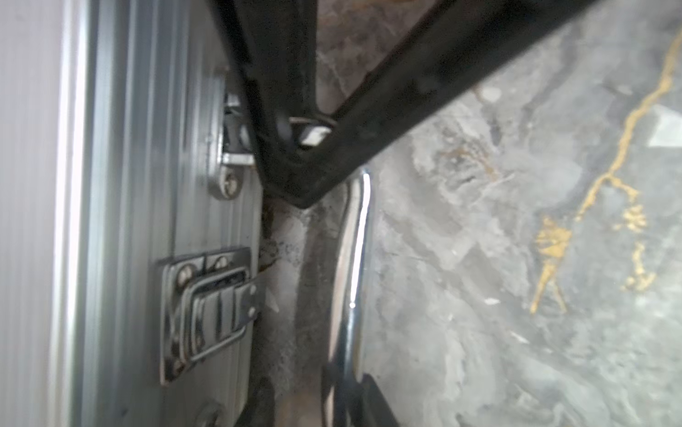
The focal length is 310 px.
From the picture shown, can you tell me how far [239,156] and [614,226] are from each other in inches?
4.08

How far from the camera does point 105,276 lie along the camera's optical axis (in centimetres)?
5.8

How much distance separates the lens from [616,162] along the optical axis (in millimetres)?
90

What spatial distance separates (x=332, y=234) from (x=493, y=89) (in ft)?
0.22

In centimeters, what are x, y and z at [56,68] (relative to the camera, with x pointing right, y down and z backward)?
(-5.2, -2.5, -5.2)

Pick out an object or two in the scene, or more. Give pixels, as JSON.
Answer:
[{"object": "metal fitting", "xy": [311, 133]}, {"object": "latch", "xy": [210, 310]}]

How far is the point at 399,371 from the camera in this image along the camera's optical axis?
0.349ft

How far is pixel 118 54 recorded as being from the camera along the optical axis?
0.06 metres

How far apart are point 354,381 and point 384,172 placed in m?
0.06

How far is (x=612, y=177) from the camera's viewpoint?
3.56 inches

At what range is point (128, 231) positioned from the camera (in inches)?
2.37

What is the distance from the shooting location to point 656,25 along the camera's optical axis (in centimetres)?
8.8

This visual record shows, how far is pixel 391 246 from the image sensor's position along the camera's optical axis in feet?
0.35

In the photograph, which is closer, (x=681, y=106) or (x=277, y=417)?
(x=681, y=106)

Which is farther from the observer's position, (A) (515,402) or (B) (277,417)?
(B) (277,417)

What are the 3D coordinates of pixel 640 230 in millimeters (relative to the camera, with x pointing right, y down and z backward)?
(79, 4, -89)

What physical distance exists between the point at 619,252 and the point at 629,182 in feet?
0.06
